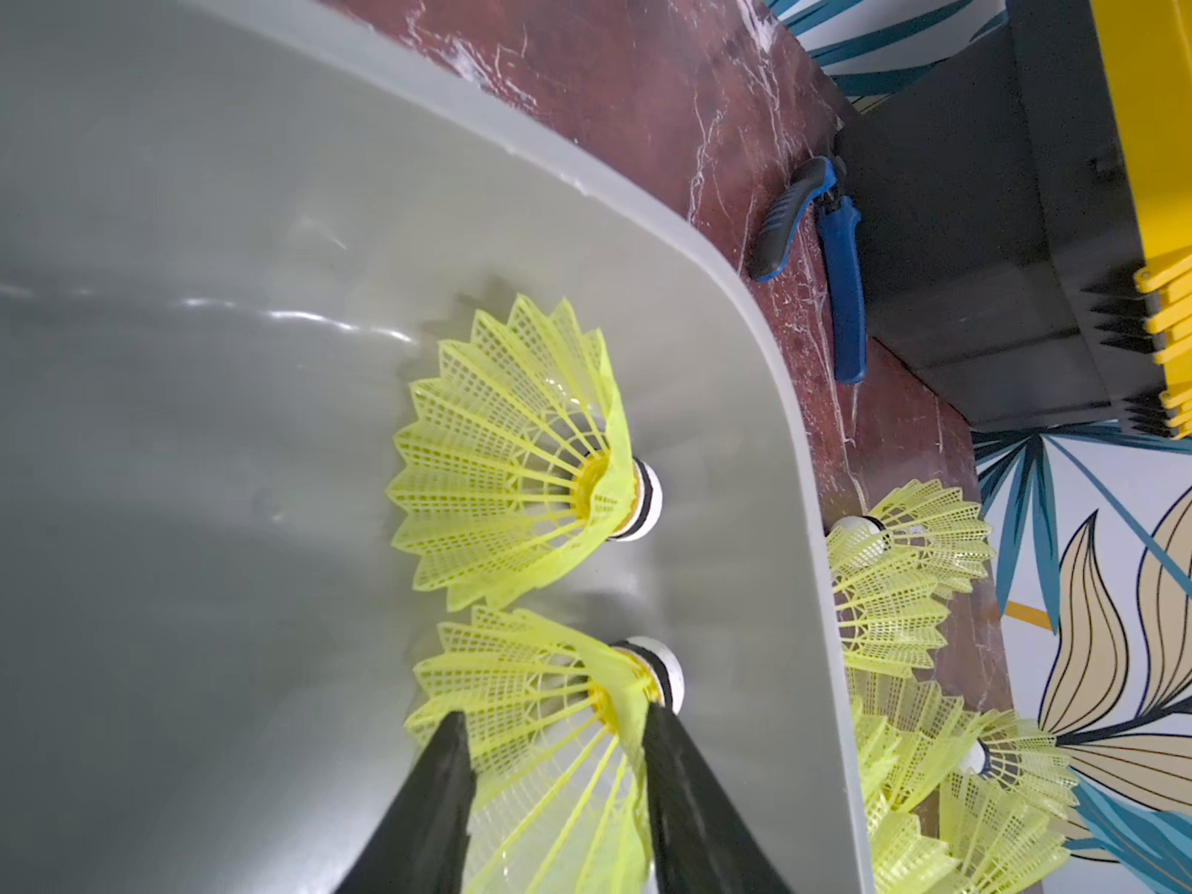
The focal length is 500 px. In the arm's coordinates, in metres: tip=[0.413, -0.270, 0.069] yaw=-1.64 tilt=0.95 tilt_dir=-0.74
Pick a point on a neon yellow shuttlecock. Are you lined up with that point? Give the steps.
Neon yellow shuttlecock: pixel (1008, 848)
Where the gripper would land if lowered straight down: (453, 690)
Error right in the image ≈ 0.348 m
Error up in the image ≈ -0.124 m
Image right, in the arm's axes = (cos(yaw), sin(yaw)) = (cos(-1.64), sin(-1.64)) = (-0.069, -0.998)
Image up, in the arm's axes = (-sin(yaw), cos(yaw)) = (0.998, -0.069)
Move = error right × image right + error up × image up = 0.348 × (-0.069, -0.998) + (-0.124) × (0.998, -0.069) = (-0.148, -0.339) m
Target = tip + move = (0.413, -0.270) + (-0.148, -0.339) = (0.265, -0.609) m
Length of the move = √((-0.148)² + (-0.339)²) = 0.370 m
Lined up (within 0.02 m)? 0.370 ≥ 0.02, so no
